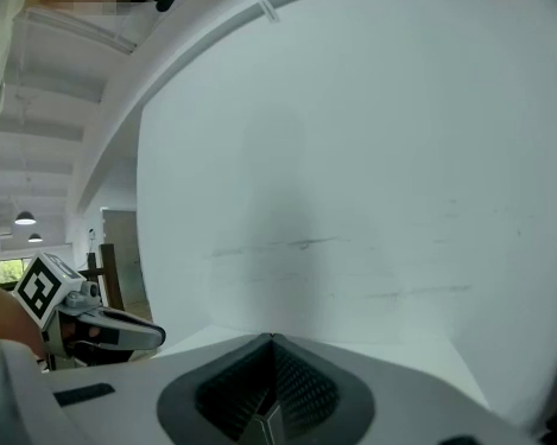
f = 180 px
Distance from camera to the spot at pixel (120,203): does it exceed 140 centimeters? Yes.
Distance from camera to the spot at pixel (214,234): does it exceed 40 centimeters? Yes.
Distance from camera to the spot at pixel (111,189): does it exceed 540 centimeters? No.
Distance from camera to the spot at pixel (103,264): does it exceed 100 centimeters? Yes.
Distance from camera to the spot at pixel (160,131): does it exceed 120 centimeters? No.
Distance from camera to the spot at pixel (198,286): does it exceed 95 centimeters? No.
